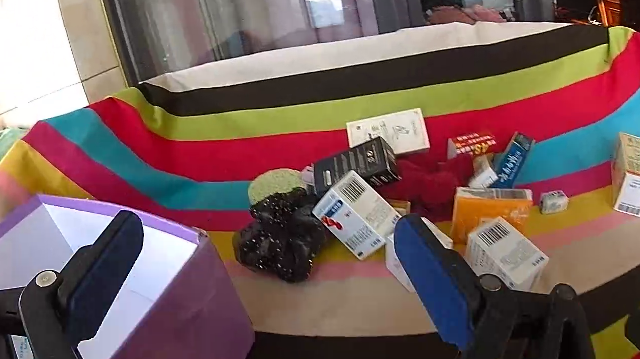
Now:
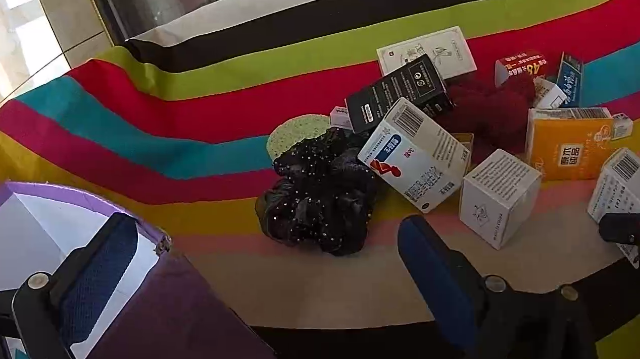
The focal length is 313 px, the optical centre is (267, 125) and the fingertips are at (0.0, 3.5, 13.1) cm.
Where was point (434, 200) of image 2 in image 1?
[366, 250]
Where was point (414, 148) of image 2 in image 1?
[352, 211]
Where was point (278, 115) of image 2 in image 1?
[261, 166]
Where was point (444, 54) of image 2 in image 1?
[403, 132]
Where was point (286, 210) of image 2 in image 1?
[253, 244]
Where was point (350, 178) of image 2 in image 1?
[304, 227]
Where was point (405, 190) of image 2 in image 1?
[345, 240]
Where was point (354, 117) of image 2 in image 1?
[317, 179]
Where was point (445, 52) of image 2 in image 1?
[403, 130]
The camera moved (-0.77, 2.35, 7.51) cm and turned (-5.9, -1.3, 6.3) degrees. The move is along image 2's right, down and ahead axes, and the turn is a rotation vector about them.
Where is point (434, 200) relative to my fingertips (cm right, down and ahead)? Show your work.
Match in image 1: (366, 250)
Lens distortion: too large to triangulate
Estimated depth ≈ 18.3 cm
Right of the camera ≈ 11.1 cm
Down from the camera ≈ 5.0 cm
Offset = (right, down, depth) - fingertips = (11.1, 5.0, 18.3) - (0.0, 3.5, 13.1) = (11.1, 1.5, 5.2) cm
Between the fingers? no
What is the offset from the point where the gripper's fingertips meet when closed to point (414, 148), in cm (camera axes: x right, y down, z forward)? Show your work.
Match in image 1: (352, 211)
Lens distortion: too large to triangulate
Estimated depth ≈ 17.4 cm
Right of the camera ≈ 8.9 cm
Down from the camera ≈ 1.5 cm
Offset = (right, down, depth) - fingertips = (8.9, 1.5, 17.4) - (0.0, 3.5, 13.1) = (8.9, -2.0, 4.3) cm
Between the fingers? no
